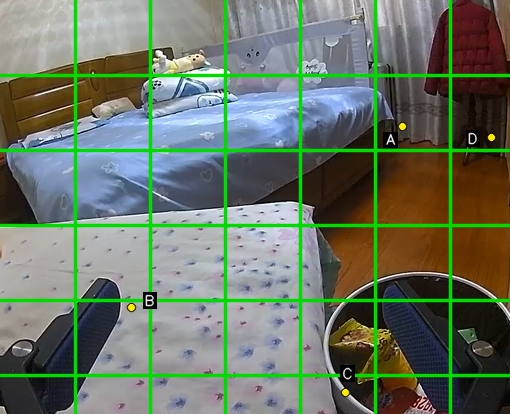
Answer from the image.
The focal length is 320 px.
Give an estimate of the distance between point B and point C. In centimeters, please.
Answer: Somewhere around 23.6 cm.
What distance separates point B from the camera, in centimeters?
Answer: Point B sits about 31.8 cm away.
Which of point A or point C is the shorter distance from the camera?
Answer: It looks like point C is nearer.
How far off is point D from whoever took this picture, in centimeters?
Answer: Close to 181.8 cm.
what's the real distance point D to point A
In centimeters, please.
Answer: They're about 76.4 cm apart.
